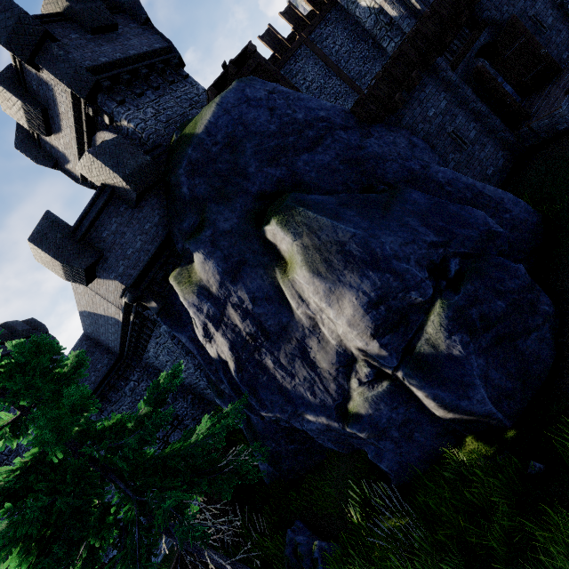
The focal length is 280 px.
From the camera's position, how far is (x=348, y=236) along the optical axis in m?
6.30

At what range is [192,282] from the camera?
8.49 m

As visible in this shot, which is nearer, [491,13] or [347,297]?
[347,297]

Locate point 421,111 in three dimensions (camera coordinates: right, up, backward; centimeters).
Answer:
(465, 585, -963)

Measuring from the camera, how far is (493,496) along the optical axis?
459cm

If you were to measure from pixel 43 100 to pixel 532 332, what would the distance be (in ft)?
57.0

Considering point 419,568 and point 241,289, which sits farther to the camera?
point 241,289

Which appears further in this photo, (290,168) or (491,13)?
(491,13)

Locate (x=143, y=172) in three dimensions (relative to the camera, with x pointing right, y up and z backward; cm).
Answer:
(-460, 364, -928)

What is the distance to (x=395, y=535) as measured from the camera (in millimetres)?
5266

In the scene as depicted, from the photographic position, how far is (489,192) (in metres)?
7.98

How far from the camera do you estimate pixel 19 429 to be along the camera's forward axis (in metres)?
6.55

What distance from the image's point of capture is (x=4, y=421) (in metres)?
6.08

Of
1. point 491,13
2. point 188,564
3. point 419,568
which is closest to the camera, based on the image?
point 419,568

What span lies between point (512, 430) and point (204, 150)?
10638 mm

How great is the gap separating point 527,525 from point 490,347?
270cm

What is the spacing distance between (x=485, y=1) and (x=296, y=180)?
9.86 metres

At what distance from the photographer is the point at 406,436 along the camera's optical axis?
6258 millimetres

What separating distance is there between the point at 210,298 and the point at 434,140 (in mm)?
9130

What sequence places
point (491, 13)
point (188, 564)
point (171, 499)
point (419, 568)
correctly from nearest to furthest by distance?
point (419, 568) < point (171, 499) < point (188, 564) < point (491, 13)

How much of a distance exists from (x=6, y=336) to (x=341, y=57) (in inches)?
1161

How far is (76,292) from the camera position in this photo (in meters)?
12.5

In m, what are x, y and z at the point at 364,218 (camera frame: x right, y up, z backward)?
(1.84, 1.53, -6.59)
